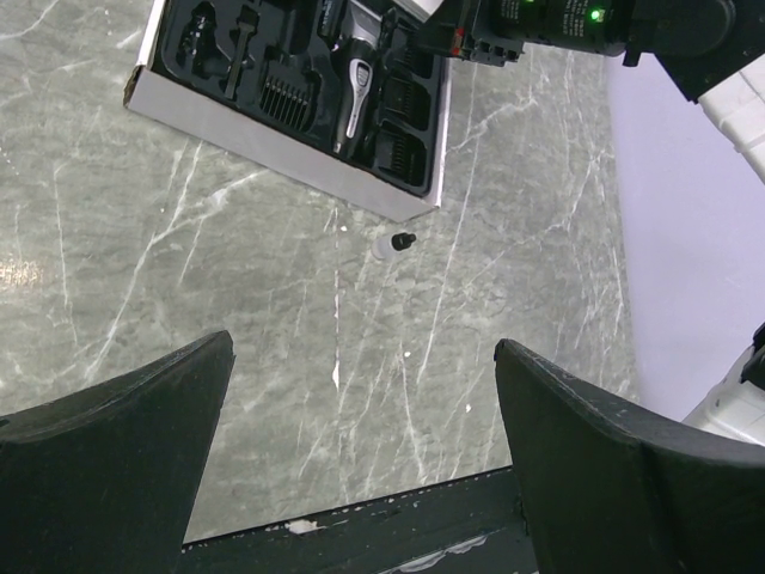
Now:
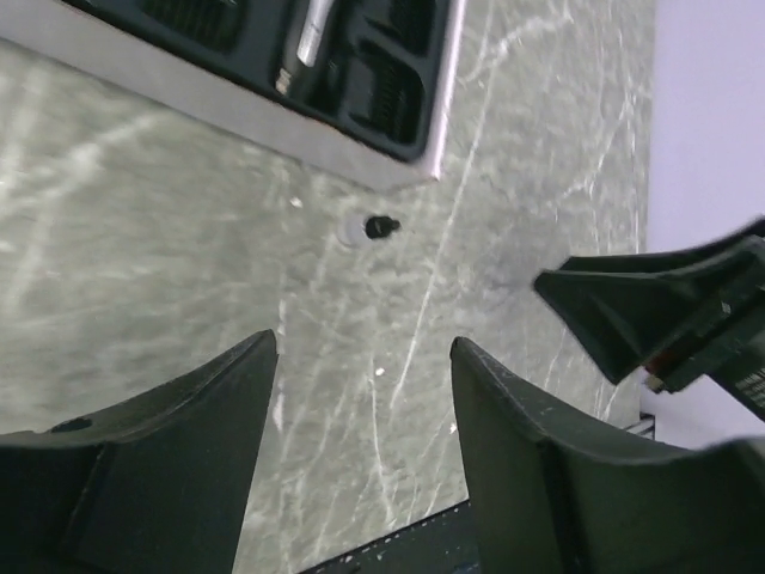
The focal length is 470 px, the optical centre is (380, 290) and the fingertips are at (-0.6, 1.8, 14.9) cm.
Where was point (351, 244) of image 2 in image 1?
[382, 258]
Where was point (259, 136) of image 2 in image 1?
[321, 185]
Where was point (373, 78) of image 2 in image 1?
[392, 144]
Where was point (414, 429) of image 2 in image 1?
[436, 404]
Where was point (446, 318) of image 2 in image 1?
[456, 319]
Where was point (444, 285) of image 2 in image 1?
[452, 293]
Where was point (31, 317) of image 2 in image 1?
[189, 290]
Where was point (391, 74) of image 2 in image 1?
[403, 142]
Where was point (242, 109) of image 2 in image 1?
[311, 166]
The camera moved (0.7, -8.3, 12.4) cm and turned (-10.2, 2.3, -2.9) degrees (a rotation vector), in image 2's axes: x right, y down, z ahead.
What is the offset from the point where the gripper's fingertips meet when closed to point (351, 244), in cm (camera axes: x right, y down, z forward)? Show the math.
Same point in image 1: (382, 258)
Lens distortion: small
Corrected for the turn = (382, 258) rotated by (10.2, -2.3, 2.9) degrees = (367, 172)
Parallax in y = 172 - 244 = -72 px
Pixels from centre = 172 - 290 = -118 px
Depth = (focal length * move down - pixels from centre * move ahead) / parallax = (470 * (-8.3) - (-118) * 12.4) / (-72) = (-3901 - (-1463.2)) / (-72) = -2437.8 / (-72) = 33.9 cm
Right of the camera = (x - centre x) * depth / focal length = (351 - 380) * 33.9 / 470 = -2.1 cm
Down from the camera = (y - centre y) * depth / focal length = (244 - 290) * 33.9 / 470 = -3.3 cm
From the fingertips = (right, down, depth) - fingertips = (-2.1, -3.3, 33.9) - (-0.6, 1.8, 14.9) = (-1.5, -5.1, 19.0) cm
Is that point where the fingertips would close? no
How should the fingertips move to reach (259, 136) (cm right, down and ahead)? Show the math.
Same point in image 1: (321, 185)
Lens distortion: small
Corrected for the turn = (321, 185) rotated by (10.2, -2.3, 2.9) degrees = (306, 88)
Parallax in y = 88 - 136 = -48 px
Pixels from centre = 88 - 290 = -202 px
Depth = (focal length * move down - pixels from centre * move ahead) / parallax = (470 * (-8.3) - (-202) * 12.4) / (-48) = (-3901 - (-2504.8)) / (-48) = -1396.2 / (-48) = 29.1 cm
Right of the camera = (x - centre x) * depth / focal length = (259 - 380) * 29.1 / 470 = -7.5 cm
Down from the camera = (y - centre y) * depth / focal length = (136 - 290) * 29.1 / 470 = -9.5 cm
From the fingertips = (right, down, depth) - fingertips = (-7.5, -9.5, 29.1) - (-0.6, 1.8, 14.9) = (-6.9, -11.3, 14.2) cm
Is that point where the fingertips would close? no
